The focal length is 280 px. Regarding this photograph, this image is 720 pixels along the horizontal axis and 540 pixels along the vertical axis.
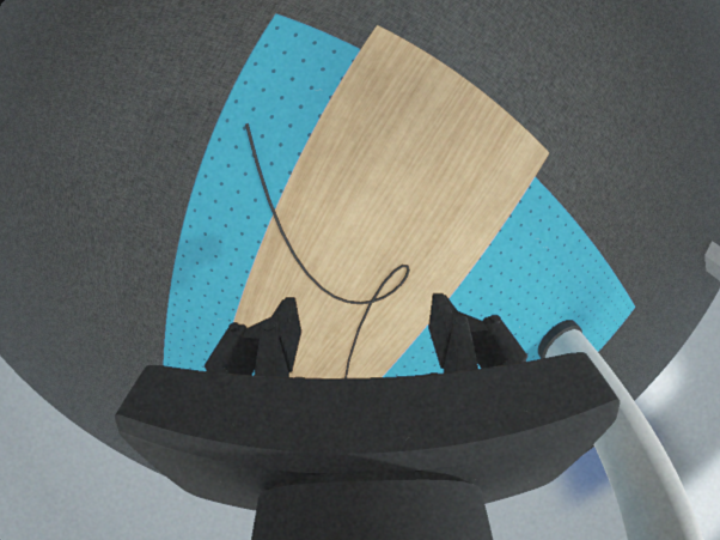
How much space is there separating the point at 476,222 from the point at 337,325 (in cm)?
21.0

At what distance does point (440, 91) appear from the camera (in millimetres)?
227

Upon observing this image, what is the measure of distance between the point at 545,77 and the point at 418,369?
112.9 centimetres

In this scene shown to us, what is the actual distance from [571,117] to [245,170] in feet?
4.01

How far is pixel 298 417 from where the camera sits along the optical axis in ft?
0.17

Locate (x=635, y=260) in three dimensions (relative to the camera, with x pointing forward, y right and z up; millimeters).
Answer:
(1124, 1684, 65)

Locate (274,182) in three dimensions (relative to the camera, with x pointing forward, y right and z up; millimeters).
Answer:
(266, -87, 88)

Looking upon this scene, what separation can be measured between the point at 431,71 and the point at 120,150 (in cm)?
123.9

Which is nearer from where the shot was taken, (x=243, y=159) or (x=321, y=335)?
(x=243, y=159)

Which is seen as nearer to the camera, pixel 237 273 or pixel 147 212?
pixel 237 273

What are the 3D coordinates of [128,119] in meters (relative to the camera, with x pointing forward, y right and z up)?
(0.731, -0.921, 0.600)

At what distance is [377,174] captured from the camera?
266mm

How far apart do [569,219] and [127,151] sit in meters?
1.38

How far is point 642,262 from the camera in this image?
3.725 feet

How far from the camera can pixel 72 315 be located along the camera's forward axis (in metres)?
1.17

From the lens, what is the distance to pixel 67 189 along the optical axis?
0.81 meters

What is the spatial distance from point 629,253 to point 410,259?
1712mm

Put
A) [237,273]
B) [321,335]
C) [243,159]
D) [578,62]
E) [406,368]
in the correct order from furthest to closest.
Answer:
[578,62], [406,368], [321,335], [237,273], [243,159]

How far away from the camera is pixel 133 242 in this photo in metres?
0.98

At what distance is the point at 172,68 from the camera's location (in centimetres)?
67.2

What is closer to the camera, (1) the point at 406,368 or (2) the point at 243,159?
(2) the point at 243,159

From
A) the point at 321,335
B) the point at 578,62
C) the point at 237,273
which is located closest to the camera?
the point at 237,273

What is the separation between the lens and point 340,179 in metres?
0.27
